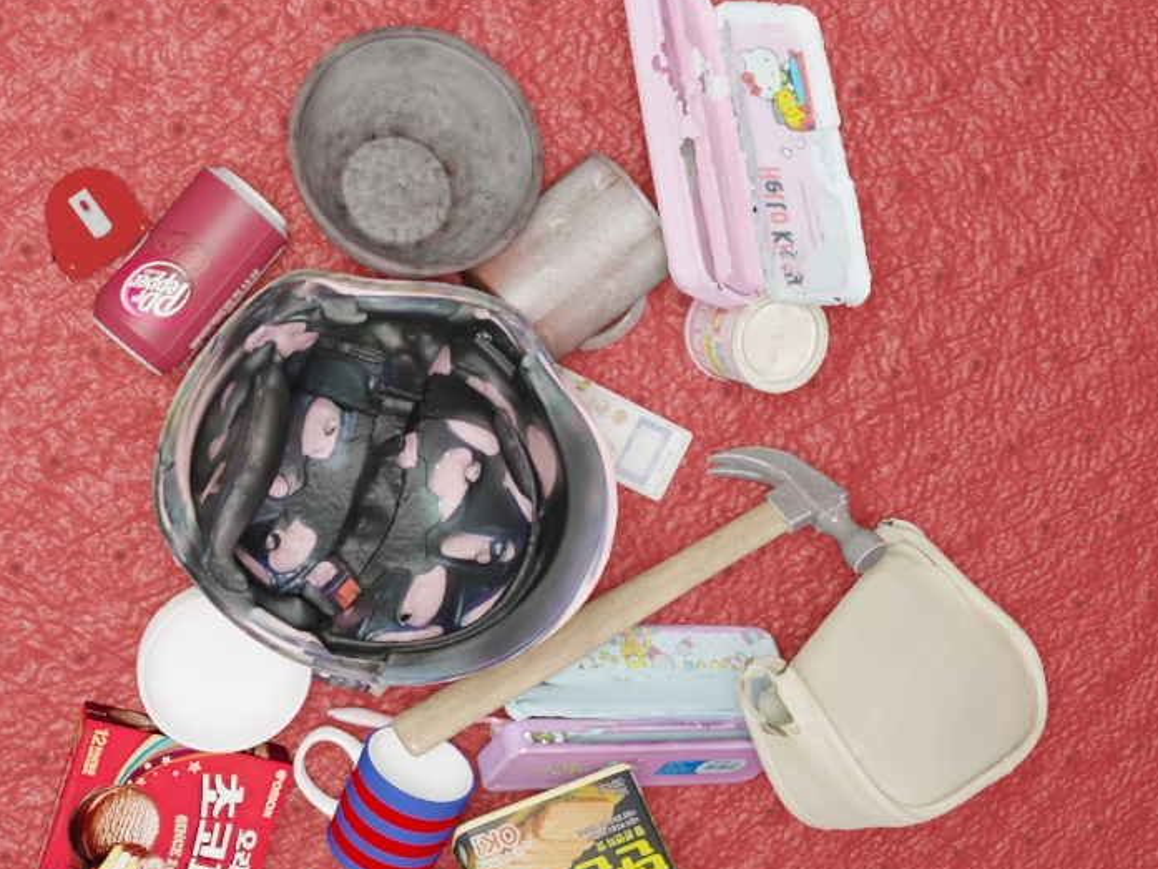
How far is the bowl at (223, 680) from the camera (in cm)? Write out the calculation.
Edges: (145, 627), (286, 727)
Real size ≈ 10.7 cm
Size in pixels = √((286 − 145)² + (727 − 627)²) = 173 px
Focal length ≈ 1520 px
Distance = focal length × real size ÷ size in pixels = 1520 × 10.7 ÷ 173 = 94.0 cm
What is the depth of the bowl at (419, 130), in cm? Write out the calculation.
Edges: (288, 151), (541, 151)
Real size ≈ 14.6 cm
Size in pixels = 541 − 288 = 253 px
Distance = focal length × real size ÷ size in pixels = 1520 × 14.6 ÷ 253 = 87.7 cm
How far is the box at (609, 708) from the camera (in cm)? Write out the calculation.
Edges: (478, 769), (759, 759)
Real size ≈ 19.1 cm
Size in pixels = √((759 − 478)² + (769 − 759)²) = 281 px
Distance = focal length × real size ÷ size in pixels = 1520 × 19.1 ÷ 281 = 103.3 cm
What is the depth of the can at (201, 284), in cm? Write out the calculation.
Edges: (257, 192), (124, 350)
Real size ≈ 11.9 cm
Size in pixels = √((257 − 124)² + (350 − 192)²) = 207 px
Distance = focal length × real size ÷ size in pixels = 1520 × 11.9 ÷ 207 = 87.4 cm
